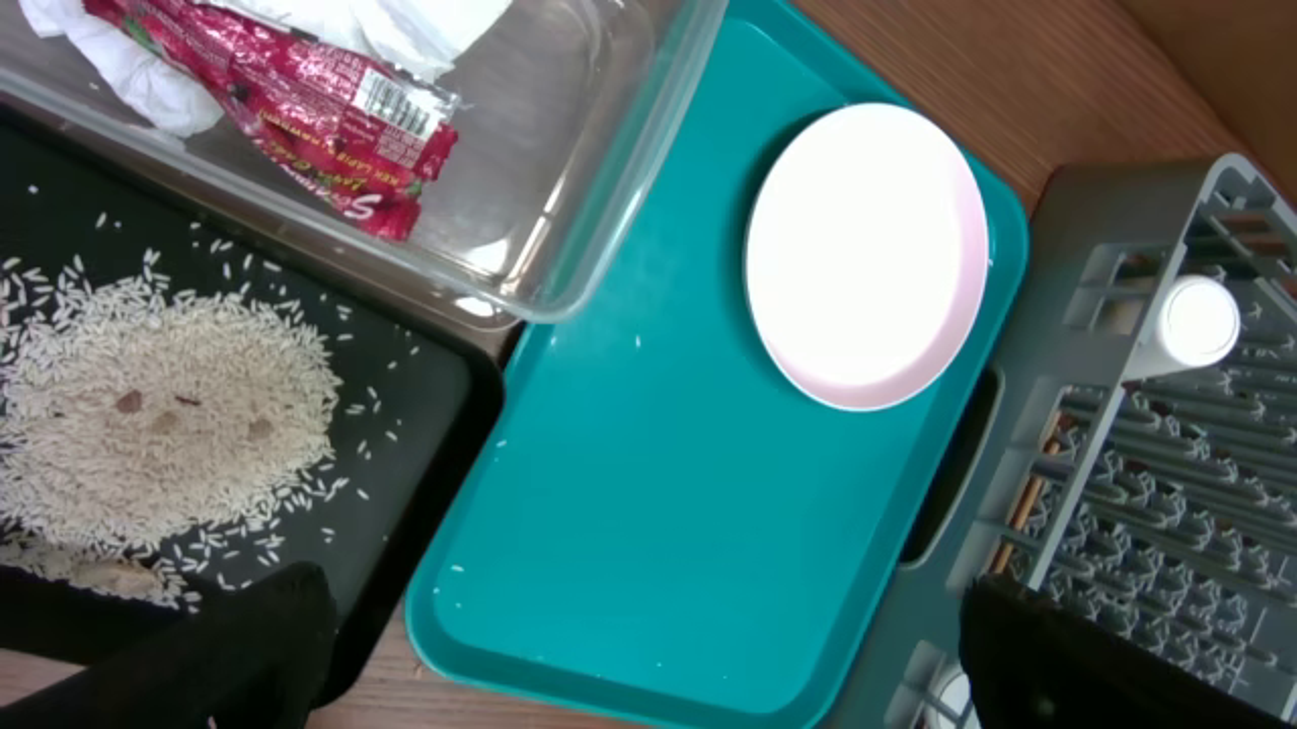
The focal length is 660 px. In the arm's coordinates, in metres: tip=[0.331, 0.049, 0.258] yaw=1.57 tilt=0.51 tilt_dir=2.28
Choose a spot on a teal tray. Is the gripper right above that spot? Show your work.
Teal tray: at (645, 588)
Where the gripper would land: (448, 368)
Error right in the picture ≈ 0.111 m
Error up in the picture ≈ -0.139 m
Picture right, in the arm's axes = (cos(yaw), sin(yaw)) = (cos(1.57), sin(1.57)) = (0.001, 1.000)
Picture up, in the arm's axes = (-sin(yaw), cos(yaw)) = (-1.000, 0.001)
Move = error right × picture right + error up × picture up = 0.111 × (0.001, 1.000) + (-0.139) × (-1.000, 0.001) = (0.139, 0.111) m
Target = tip + move = (0.331, 0.049) + (0.139, 0.111) = (0.470, 0.160) m
Distance to move = √(0.139² + 0.111²) = 0.178 m
Lined up (within 0.02 m)? 0.178 ≥ 0.02, so no
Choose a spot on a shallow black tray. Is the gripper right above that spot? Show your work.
Shallow black tray: at (442, 387)
Where the gripper would land: (448, 368)
Error right in the picture ≈ -0.003 m
Error up in the picture ≈ -0.010 m
Picture right, in the arm's axes = (cos(yaw), sin(yaw)) = (cos(1.57), sin(1.57)) = (0.001, 1.000)
Picture up, in the arm's axes = (-sin(yaw), cos(yaw)) = (-1.000, 0.001)
Move = error right × picture right + error up × picture up = -0.003 × (0.001, 1.000) + (-0.010) × (-1.000, 0.001) = (0.010, -0.003) m
Target = tip + move = (0.331, 0.049) + (0.010, -0.003) = (0.341, 0.046) m
Distance to move = √(0.010² + (-0.003)²) = 0.010 m
Lined up (within 0.02 m)? 0.010 < 0.02, so yes
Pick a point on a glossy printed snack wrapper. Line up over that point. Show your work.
Glossy printed snack wrapper: at (349, 124)
Where the gripper would land: (448, 368)
Error right in the picture ≈ -0.041 m
Error up in the picture ≈ 0.109 m
Picture right, in the arm's axes = (cos(yaw), sin(yaw)) = (cos(1.57), sin(1.57)) = (0.001, 1.000)
Picture up, in the arm's axes = (-sin(yaw), cos(yaw)) = (-1.000, 0.001)
Move = error right × picture right + error up × picture up = -0.041 × (0.001, 1.000) + 0.109 × (-1.000, 0.001) = (-0.109, -0.041) m
Target = tip + move = (0.331, 0.049) + (-0.109, -0.041) = (0.222, 0.008) m
Distance to move = √((-0.109)² + (-0.041)²) = 0.116 m
Lined up before moving (within 0.02 m)? 0.116 ≥ 0.02, so no
